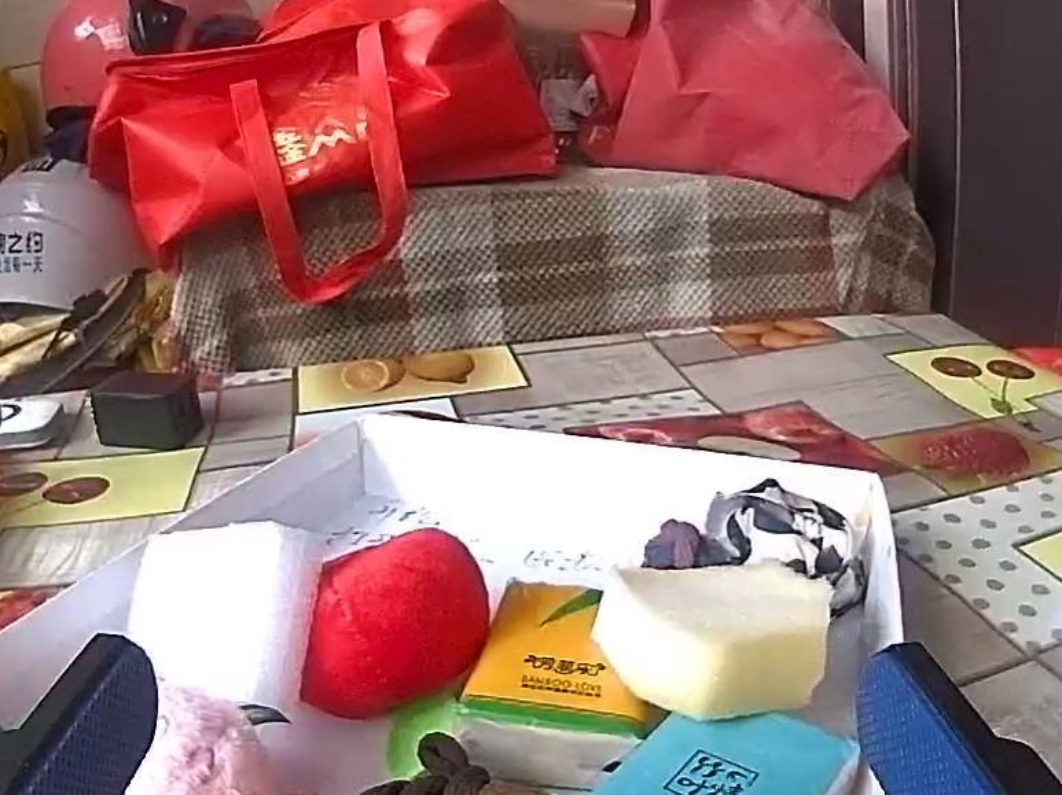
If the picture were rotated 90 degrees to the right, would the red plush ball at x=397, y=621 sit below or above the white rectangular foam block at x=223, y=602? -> below
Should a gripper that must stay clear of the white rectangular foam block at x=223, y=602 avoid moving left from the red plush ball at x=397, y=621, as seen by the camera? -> yes
